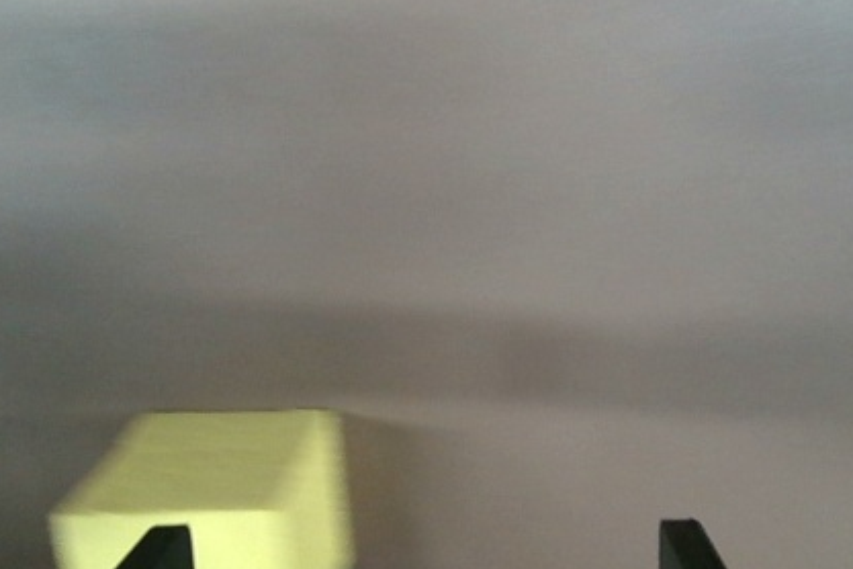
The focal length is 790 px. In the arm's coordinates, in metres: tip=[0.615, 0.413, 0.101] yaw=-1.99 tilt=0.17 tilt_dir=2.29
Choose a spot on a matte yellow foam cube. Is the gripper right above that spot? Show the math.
Matte yellow foam cube: pixel (252, 477)
Spot straight below the gripper: (467, 345)
Error right in the picture: about -0.059 m
Error up in the picture: about -0.023 m
Picture right, in the arm's axes = (cos(yaw), sin(yaw)) = (cos(-1.99), sin(-1.99)) = (-0.407, -0.913)
Picture up, in the arm's axes = (-sin(yaw), cos(yaw)) = (0.913, -0.407)
Move = error right * picture right + error up * picture up = -0.059 * (-0.407, -0.913) + (-0.023) * (0.913, -0.407) = (0.003, 0.063) m
New position = tip + move = (0.615, 0.413) + (0.003, 0.063) = (0.618, 0.476) m
Length of the move = sqrt(0.003^2 + 0.063^2) = 0.063 m
Lined up (within 0.02 m)? 0.063 >= 0.02, so no
